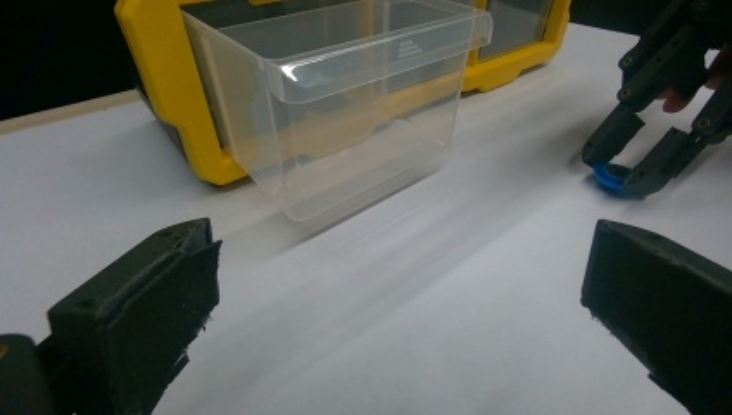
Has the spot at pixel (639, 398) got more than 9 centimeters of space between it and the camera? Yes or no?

Yes

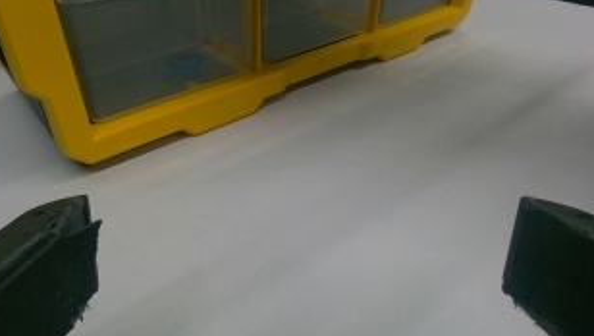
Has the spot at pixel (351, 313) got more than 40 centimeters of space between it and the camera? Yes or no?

No

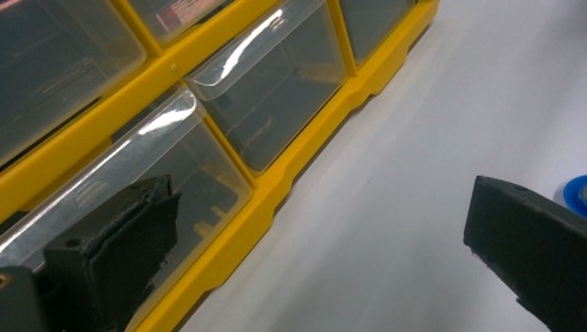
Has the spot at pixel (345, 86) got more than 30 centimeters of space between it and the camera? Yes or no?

No

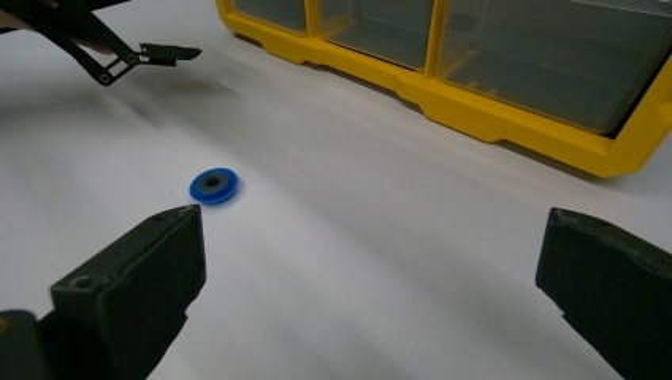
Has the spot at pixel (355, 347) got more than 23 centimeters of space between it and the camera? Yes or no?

No

